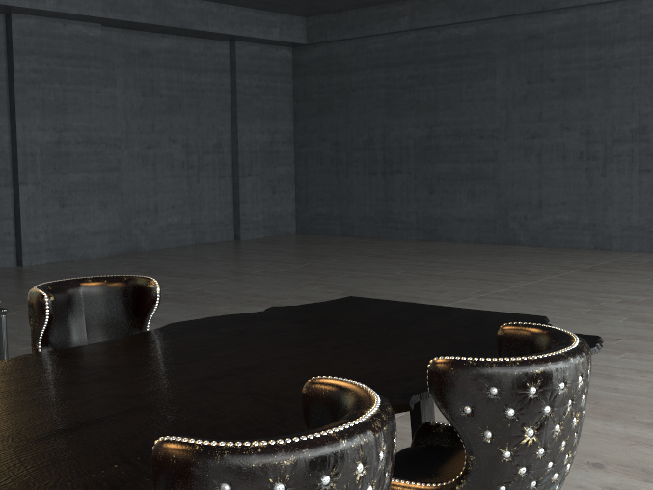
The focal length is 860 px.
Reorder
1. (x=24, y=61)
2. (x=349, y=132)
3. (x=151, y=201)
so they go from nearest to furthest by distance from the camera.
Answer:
(x=24, y=61)
(x=151, y=201)
(x=349, y=132)

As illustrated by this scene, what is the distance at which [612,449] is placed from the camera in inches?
179

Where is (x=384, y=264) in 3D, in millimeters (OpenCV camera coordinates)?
(823, 283, 12383)

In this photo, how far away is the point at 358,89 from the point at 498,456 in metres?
15.0

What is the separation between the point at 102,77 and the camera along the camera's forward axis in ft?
45.1

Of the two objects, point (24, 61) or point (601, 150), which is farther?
point (601, 150)

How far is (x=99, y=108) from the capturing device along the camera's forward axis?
13.7m

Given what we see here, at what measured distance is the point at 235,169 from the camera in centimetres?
1639

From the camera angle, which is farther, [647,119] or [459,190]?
[459,190]

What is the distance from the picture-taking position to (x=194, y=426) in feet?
6.38

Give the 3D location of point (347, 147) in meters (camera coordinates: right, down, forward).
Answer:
(0.41, -1.91, 16.73)

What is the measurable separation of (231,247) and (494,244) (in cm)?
459

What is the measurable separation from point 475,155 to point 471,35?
2.07 m

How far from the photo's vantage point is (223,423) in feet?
6.44

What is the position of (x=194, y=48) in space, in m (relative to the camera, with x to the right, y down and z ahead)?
(-2.42, -3.60, 15.51)

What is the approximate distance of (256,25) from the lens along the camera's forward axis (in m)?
15.8

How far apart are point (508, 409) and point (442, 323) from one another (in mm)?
1313

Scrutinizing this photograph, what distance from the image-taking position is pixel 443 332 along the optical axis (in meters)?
2.98

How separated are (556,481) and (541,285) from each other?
8539mm

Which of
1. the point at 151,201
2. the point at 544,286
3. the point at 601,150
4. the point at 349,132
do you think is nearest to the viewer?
the point at 544,286

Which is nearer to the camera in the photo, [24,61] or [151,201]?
[24,61]

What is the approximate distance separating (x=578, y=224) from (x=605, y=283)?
12.6ft

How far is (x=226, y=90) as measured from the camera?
53.1ft
